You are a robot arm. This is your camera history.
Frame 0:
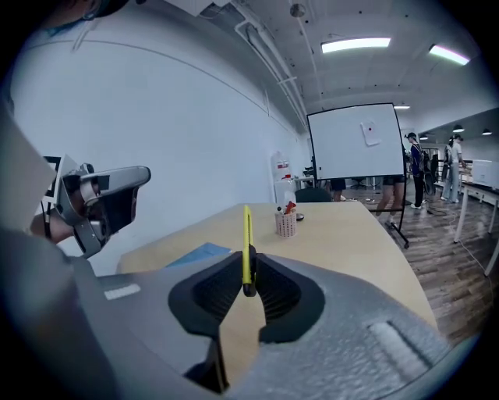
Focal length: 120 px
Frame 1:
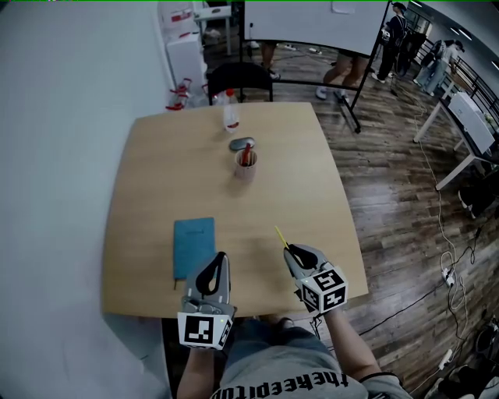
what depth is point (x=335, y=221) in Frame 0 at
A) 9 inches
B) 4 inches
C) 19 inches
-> C)
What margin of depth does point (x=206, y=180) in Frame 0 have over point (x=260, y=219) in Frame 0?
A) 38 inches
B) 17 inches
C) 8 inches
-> C)
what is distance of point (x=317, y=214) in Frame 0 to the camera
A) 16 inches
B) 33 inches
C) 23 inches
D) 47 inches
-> C)
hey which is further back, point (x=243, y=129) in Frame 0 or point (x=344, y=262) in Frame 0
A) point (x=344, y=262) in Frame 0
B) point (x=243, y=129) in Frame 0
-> B)
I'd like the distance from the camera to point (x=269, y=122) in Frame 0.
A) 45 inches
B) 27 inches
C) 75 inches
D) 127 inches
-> C)
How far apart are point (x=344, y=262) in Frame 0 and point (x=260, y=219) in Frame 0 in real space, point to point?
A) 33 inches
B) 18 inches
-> B)
